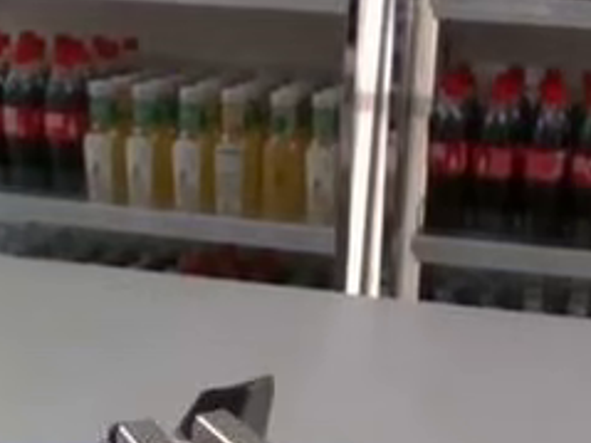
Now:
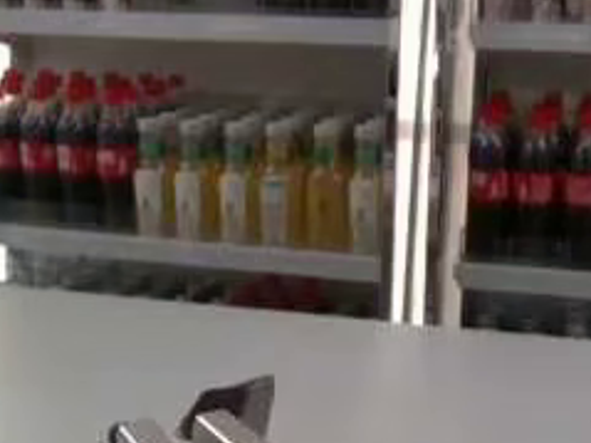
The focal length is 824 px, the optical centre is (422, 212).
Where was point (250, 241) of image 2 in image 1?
[204, 209]
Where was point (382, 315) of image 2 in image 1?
[338, 287]
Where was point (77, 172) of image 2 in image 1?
[24, 135]
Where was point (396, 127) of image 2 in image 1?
[355, 97]
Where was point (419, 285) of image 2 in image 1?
[375, 257]
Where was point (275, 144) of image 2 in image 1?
[231, 111]
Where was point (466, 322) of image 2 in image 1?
[423, 296]
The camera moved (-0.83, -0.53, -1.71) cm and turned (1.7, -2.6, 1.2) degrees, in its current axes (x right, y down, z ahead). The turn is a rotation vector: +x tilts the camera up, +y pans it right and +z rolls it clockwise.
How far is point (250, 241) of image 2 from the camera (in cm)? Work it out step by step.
Same point in image 1: (204, 209)
Lens distortion: small
With the camera's turn undone = (204, 209) rotated by (-1.7, 2.6, -1.2) degrees = (244, 237)
Parallax in x = 244 − 250 = -6 px, too small to triangulate
Depth by eye ≈ 130.9 cm
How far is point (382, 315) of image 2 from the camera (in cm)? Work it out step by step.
Same point in image 1: (338, 287)
Lens distortion: small
With the camera's turn undone = (338, 287) rotated by (-1.7, 2.6, -1.2) degrees = (377, 313)
Parallax in x = 377 − 382 = -5 px, too small to triangulate
Depth by eye ≈ 117.2 cm
